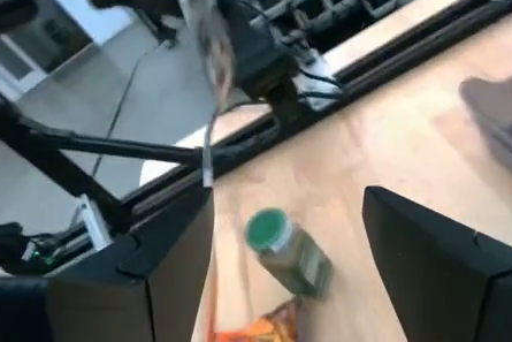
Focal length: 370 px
Along the approach direction, how far is the small jar @ <291, 256> past the fingertips? 7.2 inches
how far left-right is the small jar @ <291, 256> relative to the hand 1.0 inches to the right
Could you estimate how far the green lid @ <268, 228> is from the fingertips of the gripper? 9.5 inches
What's the remaining forward stroke to the orange ramen packet @ <279, 323>? 7.5 inches
On the wrist camera, does the arm need to shift up or down to be pointed dead at the orange ramen packet @ <279, 323>? down
